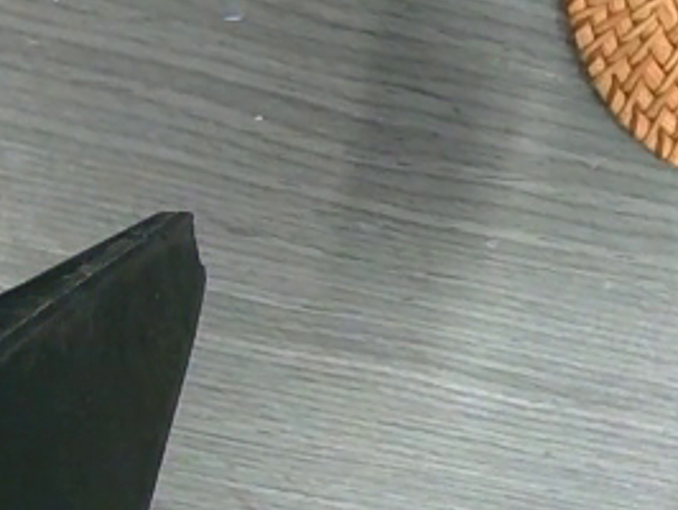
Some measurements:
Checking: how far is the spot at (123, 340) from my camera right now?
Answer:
12.7 cm
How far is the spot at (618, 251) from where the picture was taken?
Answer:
22.5 cm
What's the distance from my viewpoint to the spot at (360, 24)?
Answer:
21.4 cm
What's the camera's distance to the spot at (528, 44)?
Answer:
21.4 cm
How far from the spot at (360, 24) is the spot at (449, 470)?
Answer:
10.4 cm
